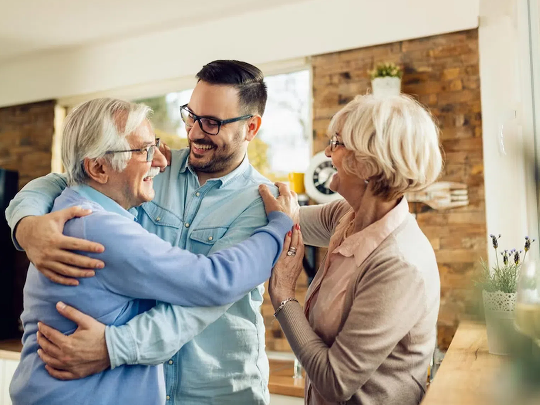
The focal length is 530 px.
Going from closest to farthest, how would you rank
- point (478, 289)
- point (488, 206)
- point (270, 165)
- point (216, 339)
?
1. point (478, 289)
2. point (216, 339)
3. point (488, 206)
4. point (270, 165)

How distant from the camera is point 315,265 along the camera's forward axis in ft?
12.4

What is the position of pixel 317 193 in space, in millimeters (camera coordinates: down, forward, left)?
(-60, 3713, -336)

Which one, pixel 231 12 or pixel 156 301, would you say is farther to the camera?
pixel 231 12

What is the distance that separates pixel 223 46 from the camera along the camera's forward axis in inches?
170

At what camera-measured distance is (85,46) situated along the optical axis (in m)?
4.98

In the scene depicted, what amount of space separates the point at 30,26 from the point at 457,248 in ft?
12.7

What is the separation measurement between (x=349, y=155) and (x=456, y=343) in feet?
3.11

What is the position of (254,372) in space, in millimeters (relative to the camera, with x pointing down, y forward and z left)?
(465, 1441, 43)

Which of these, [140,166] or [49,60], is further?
[49,60]

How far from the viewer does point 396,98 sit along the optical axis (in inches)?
56.7

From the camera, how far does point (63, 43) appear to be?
491cm

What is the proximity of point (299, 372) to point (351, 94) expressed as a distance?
6.42 ft

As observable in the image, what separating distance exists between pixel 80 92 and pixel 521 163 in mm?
5207

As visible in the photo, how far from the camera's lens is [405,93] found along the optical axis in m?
3.68

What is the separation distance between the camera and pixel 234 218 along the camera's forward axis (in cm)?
141

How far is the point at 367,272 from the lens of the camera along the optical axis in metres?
1.31

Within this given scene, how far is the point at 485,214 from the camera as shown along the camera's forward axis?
332cm

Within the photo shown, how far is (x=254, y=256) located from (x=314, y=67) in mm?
2955

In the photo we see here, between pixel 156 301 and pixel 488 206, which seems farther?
pixel 488 206

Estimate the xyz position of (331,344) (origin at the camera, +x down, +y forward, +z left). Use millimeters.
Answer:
(367, 1366, -159)

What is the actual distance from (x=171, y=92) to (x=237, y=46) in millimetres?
791

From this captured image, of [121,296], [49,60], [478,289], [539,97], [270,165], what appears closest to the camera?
[478,289]
